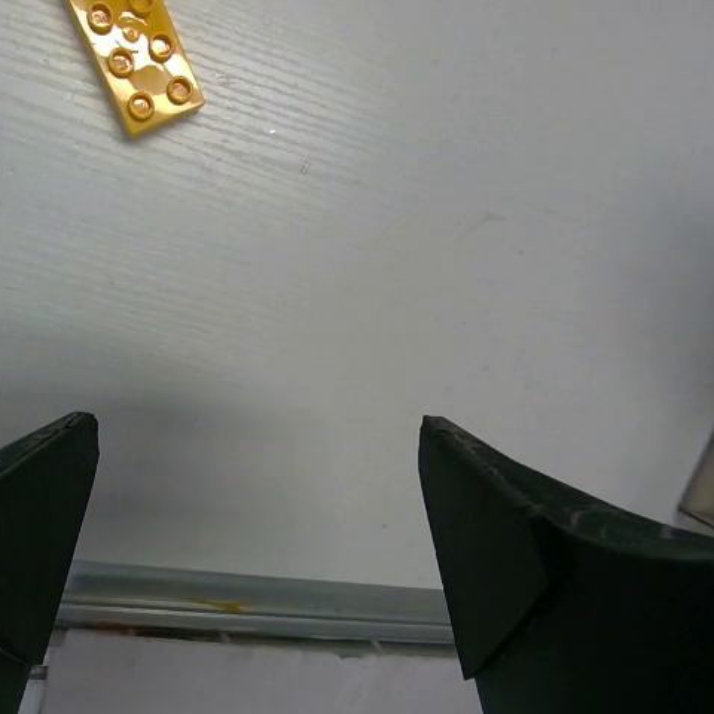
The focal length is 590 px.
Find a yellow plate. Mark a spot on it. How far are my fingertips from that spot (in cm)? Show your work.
Where the fingertips would meet: at (255, 428), depth ≈ 14.9 cm
Yellow plate: at (133, 43), depth ≈ 21.2 cm
Forward = object depth - fingertip depth = 21.2 - 14.9 = 6.3 cm
Right of the fingertips ≈ -4.7 cm
Down from the fingertips ≈ -13.4 cm
Distance = sqrt(forward^2 + right^2 + down^2) = sqrt(6.3^2 + (-4.7)^2 + (-13.4)^2) = 15.5 cm
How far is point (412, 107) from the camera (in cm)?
26.7
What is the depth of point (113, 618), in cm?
29.1
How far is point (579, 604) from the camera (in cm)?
7.0
